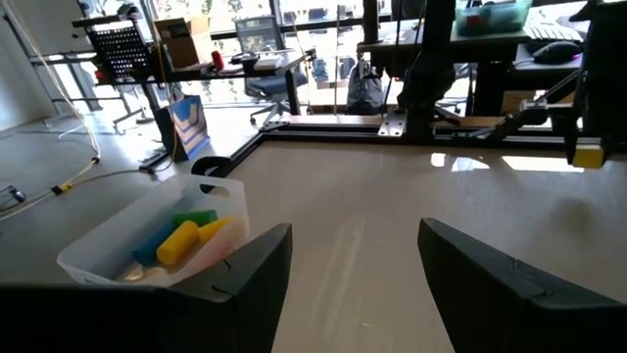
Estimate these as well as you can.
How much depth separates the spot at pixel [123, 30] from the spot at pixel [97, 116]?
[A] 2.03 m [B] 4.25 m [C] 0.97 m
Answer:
A
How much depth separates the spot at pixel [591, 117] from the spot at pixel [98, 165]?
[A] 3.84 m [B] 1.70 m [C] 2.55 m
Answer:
C
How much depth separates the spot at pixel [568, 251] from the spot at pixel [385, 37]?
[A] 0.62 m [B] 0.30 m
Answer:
A
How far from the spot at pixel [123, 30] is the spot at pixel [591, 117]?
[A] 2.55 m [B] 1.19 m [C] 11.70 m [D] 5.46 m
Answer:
A
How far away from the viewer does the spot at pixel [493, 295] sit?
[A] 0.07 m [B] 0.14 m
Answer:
A
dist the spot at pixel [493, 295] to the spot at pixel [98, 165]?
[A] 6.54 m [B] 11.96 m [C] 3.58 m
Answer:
C
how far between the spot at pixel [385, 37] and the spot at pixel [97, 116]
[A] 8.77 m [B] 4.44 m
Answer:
B
